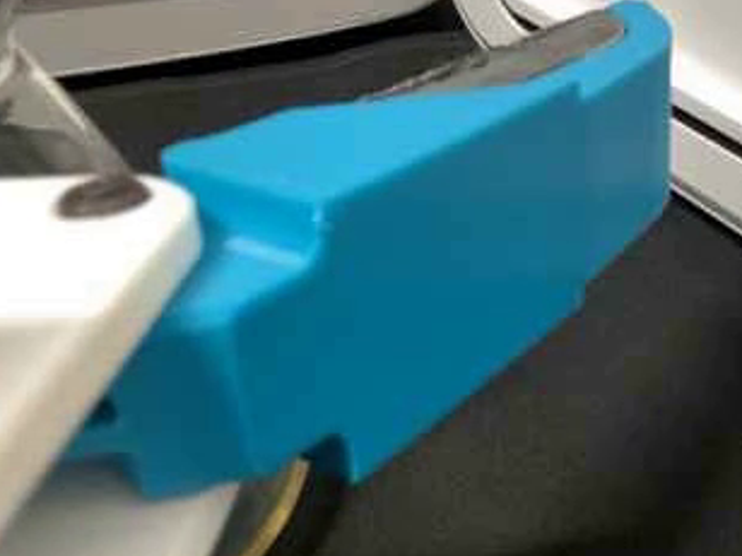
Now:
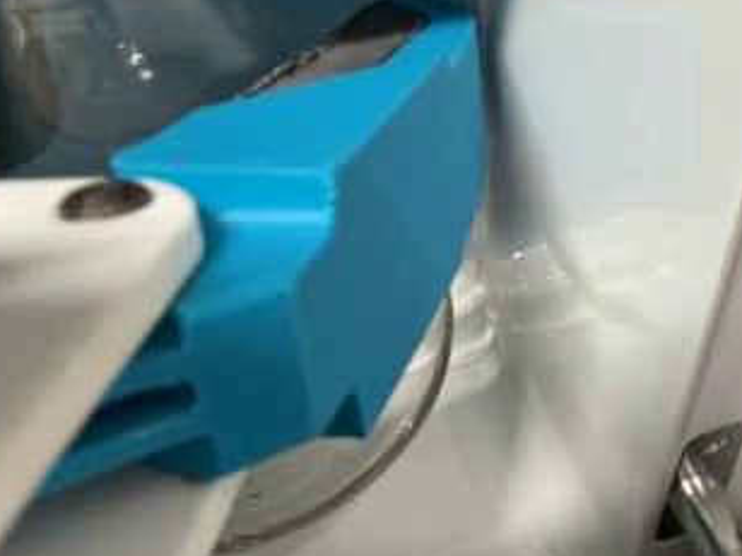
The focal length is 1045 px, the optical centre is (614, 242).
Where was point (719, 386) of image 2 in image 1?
out of view
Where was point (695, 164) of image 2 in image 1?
out of view
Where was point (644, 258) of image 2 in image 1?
out of view
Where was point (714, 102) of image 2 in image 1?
out of view
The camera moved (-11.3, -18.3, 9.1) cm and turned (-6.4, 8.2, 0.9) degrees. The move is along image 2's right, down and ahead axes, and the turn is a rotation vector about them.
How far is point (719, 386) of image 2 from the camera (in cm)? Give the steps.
In image 1: out of view, so can't triangulate
Estimated depth ≈ 14.9 cm
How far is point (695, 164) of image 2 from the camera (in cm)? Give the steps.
In image 1: out of view, so can't triangulate
Estimated depth ≈ 12.3 cm
